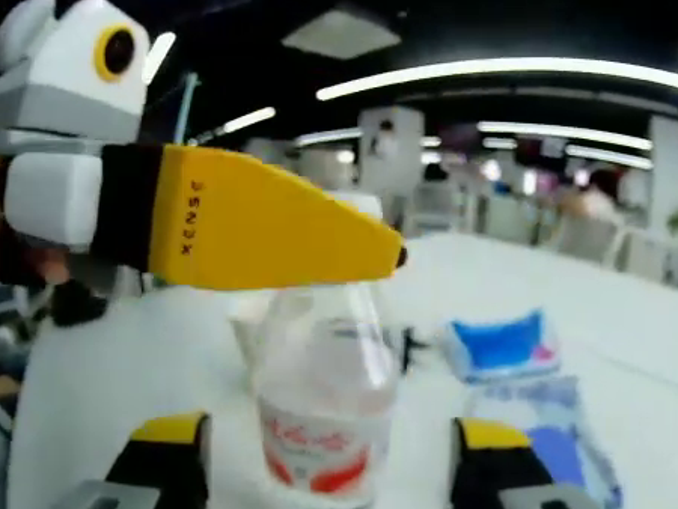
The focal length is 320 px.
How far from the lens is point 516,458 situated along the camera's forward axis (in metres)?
0.065

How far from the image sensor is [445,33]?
2659 millimetres

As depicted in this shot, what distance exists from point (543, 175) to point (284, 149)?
3.993 m

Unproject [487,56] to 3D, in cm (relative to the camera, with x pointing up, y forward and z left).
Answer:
(233.3, 291.5, -173.3)

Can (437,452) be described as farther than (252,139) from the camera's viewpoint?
No

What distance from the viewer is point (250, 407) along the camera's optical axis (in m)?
0.238

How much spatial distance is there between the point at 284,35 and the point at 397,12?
3.890ft

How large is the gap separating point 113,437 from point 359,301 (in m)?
0.236

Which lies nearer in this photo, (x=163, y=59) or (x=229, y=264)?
(x=229, y=264)

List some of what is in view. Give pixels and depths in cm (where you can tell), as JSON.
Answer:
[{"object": "paper cup", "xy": [253, 321]}, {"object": "red label", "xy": [323, 441], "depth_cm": 9.2}]

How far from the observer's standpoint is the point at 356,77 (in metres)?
4.207

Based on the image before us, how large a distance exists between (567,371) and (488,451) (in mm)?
296

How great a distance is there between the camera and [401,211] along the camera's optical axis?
338.7 centimetres

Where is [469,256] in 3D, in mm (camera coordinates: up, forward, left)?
(-2, 748, -323)

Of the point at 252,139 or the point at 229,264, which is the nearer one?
the point at 229,264

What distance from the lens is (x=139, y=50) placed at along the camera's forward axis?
4.05 inches

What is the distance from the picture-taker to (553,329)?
368 mm

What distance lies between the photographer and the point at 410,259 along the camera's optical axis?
2.326 ft
